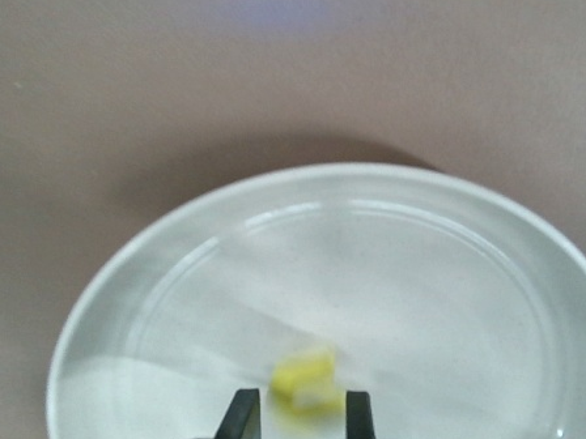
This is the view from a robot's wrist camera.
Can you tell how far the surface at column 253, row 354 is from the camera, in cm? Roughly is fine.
around 18 cm
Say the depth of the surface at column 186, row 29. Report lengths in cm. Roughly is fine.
around 15 cm
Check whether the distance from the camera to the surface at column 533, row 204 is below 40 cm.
yes
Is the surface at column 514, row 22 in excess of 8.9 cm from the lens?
yes
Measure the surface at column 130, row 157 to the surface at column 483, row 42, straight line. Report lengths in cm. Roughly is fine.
around 11 cm
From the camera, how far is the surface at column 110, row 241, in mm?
around 174 mm
